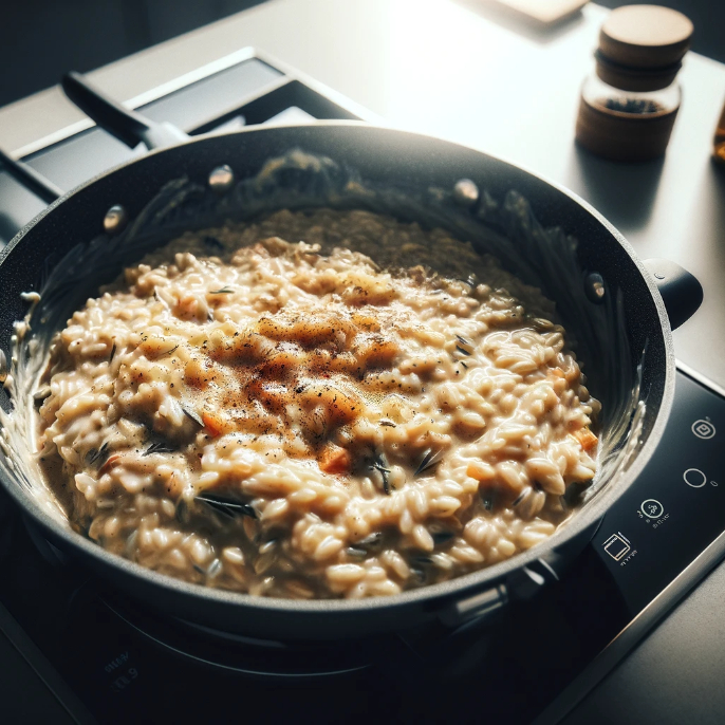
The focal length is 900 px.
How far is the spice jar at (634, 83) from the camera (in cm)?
55.5
